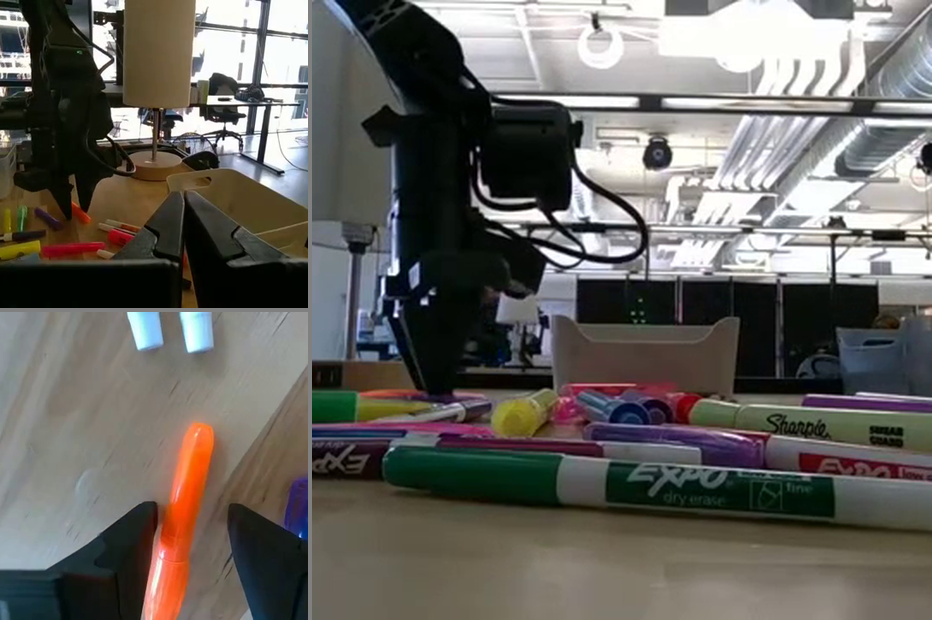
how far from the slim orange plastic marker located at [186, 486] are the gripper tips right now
Around 2.1 cm.
